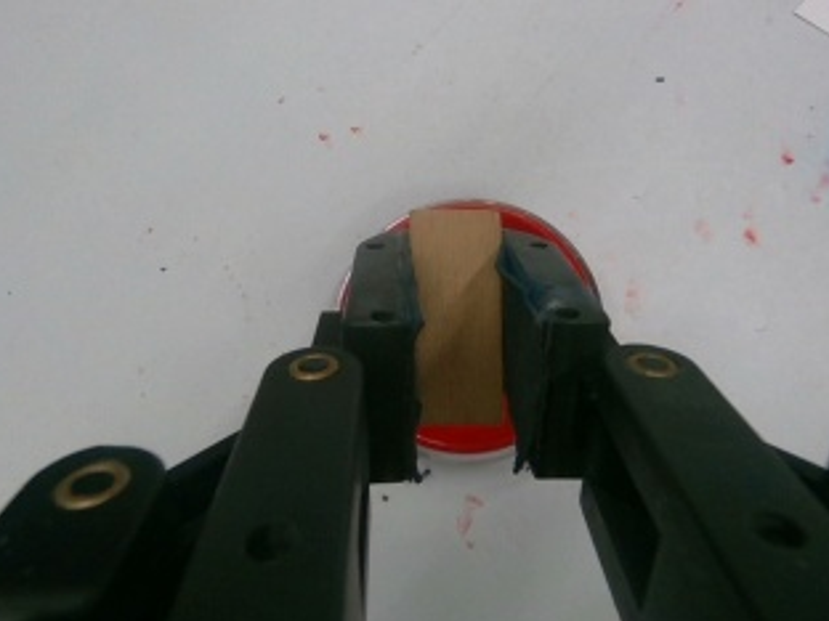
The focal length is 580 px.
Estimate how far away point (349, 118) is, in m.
0.21
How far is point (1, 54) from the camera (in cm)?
23.5
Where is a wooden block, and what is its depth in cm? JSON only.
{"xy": [455, 234], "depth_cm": 10.5}
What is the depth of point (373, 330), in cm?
8.2
